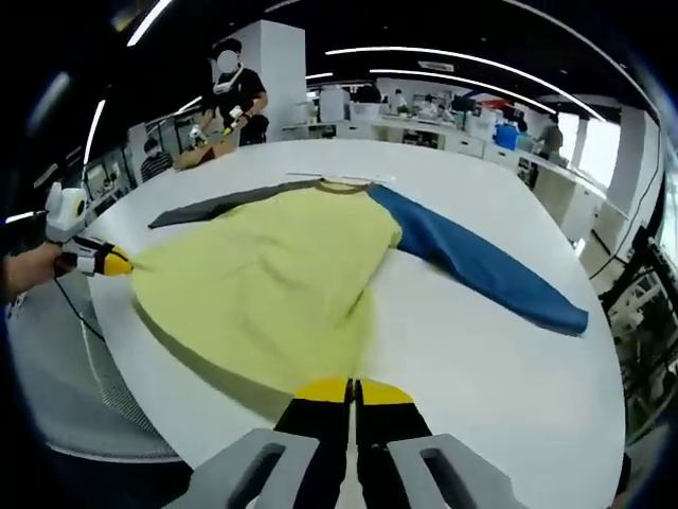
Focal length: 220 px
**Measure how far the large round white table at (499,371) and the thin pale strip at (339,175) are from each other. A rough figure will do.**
0.52 m

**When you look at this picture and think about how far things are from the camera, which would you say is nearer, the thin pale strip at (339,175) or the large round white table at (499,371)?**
the large round white table

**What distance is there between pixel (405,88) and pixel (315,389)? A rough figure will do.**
6.23 m

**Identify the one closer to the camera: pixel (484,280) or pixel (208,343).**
pixel (208,343)

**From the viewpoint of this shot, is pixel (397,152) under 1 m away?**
yes

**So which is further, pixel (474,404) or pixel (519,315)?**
pixel (519,315)

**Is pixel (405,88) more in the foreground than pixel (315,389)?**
no

